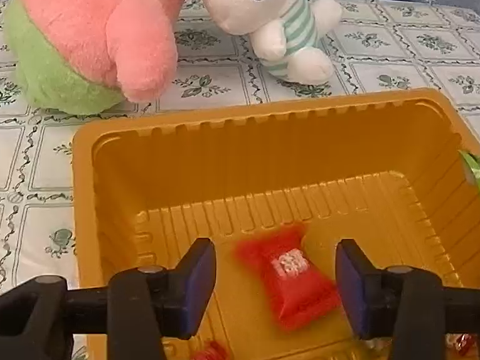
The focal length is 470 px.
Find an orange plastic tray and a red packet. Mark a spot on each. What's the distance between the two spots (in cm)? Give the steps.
Orange plastic tray: at (372, 170), depth ≈ 37.0 cm
Red packet: at (302, 294), depth ≈ 26.5 cm
Offset across the image ≈ 9.0 cm
Depth offset = 37.0 - 26.5 = 10.5 cm
Straight-line distance = √(offset across the image² + depth offset²) = √(9.0² + 10.5²) = 13.8 cm
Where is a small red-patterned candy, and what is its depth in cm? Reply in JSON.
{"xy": [212, 359], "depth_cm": 23.3}
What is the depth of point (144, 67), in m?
0.313
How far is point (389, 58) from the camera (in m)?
0.525
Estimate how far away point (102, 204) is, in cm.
25.6
